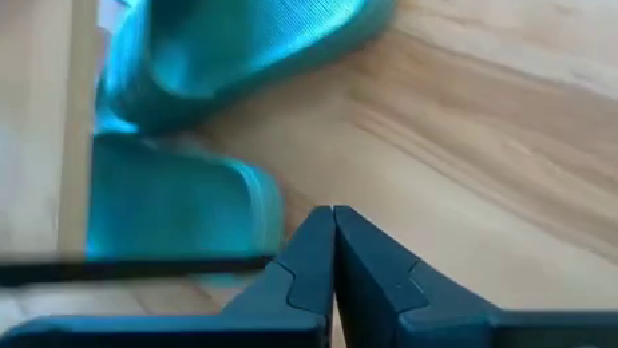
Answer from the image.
Q: Find the real distance, not the image one, between the spot at (141, 173) and the spot at (582, 299).
A: about 262 mm
Q: Is the spot at (333, 8) set back farther from the camera than the spot at (166, 296)? Return a boolean.
A: false
Q: How far away from the viewer does the spot at (582, 299) sit?
A: about 194 mm
Q: Is the spot at (595, 63) nearer the camera than the spot at (396, 6), or is it the reverse?
A: the spot at (595, 63)
